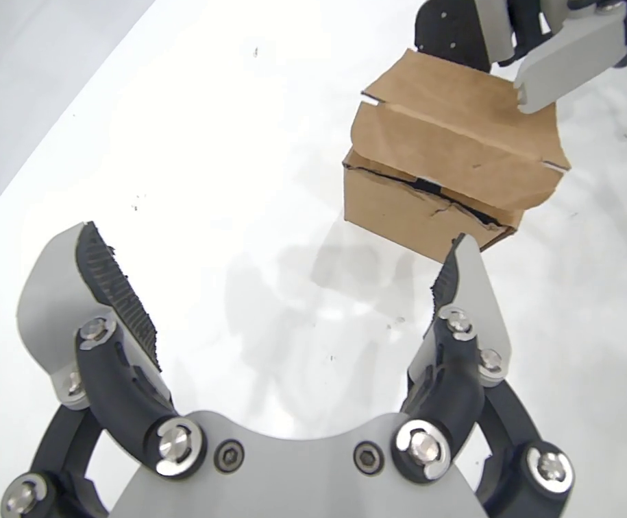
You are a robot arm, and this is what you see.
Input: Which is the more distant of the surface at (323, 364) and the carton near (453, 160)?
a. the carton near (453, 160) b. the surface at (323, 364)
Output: b
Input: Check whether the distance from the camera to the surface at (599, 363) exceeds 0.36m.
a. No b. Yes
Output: a
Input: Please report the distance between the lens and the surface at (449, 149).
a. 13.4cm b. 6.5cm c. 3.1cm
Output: a
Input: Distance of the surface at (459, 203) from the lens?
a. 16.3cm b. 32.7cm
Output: a
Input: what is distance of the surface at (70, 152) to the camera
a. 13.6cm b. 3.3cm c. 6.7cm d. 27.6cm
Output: d
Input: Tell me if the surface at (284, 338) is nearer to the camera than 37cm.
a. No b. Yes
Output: b
